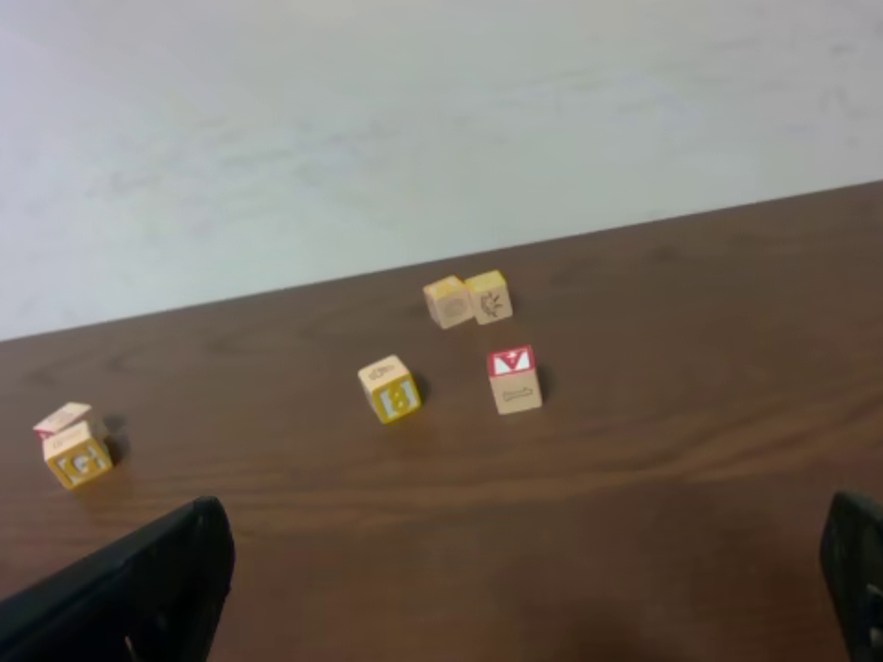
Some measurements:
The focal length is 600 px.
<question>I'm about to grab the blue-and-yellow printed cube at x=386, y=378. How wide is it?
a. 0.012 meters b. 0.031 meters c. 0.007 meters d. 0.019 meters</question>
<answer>b.</answer>
